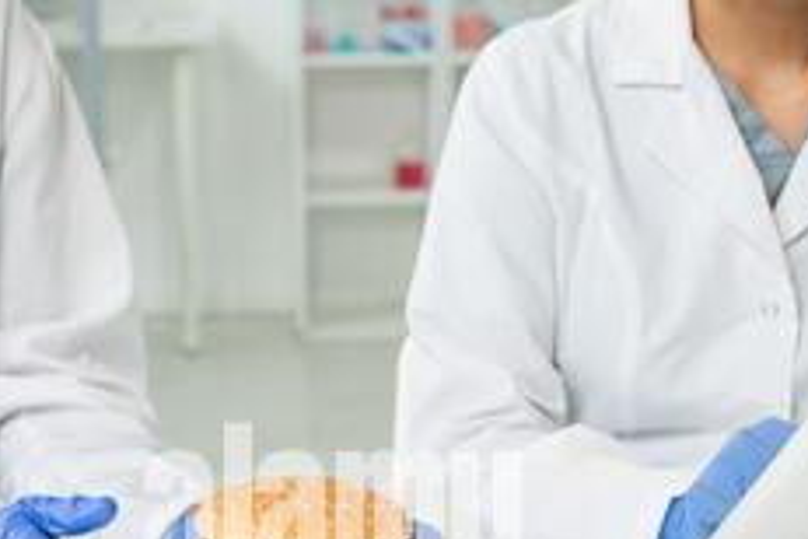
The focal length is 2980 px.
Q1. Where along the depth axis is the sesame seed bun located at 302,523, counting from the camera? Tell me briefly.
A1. About 4.7 feet.

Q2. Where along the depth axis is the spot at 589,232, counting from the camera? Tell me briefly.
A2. About 5.6 feet.

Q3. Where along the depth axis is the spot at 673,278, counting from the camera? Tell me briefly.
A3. About 5.6 feet.

